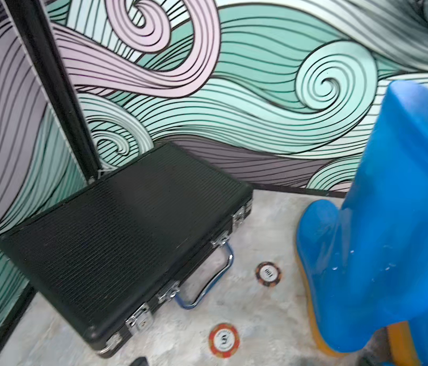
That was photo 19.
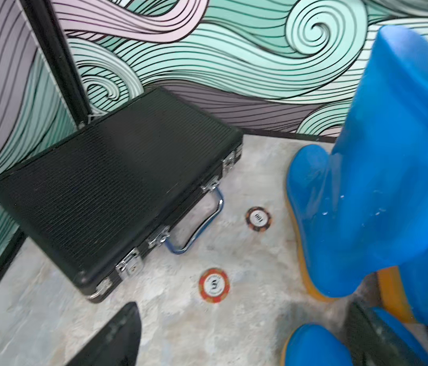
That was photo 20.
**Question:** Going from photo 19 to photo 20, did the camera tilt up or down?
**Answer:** down

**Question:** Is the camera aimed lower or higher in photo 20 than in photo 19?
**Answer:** lower

